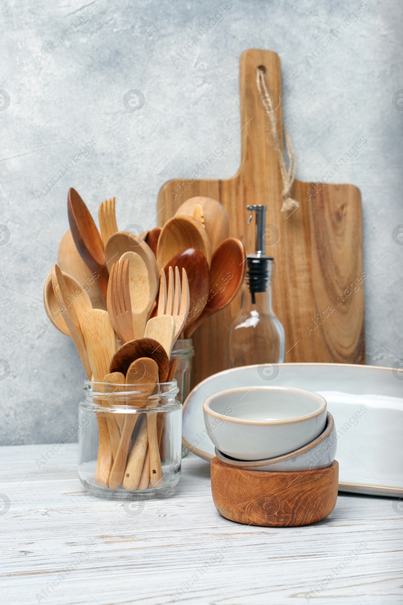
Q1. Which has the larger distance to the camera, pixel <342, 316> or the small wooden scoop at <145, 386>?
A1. pixel <342, 316>

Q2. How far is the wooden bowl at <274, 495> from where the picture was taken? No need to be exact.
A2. 599 mm

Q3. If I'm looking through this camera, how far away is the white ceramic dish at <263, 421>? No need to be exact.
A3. 589 mm

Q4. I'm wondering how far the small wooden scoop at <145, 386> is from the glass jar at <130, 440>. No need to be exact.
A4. 53 mm

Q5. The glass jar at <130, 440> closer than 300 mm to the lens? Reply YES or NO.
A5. NO

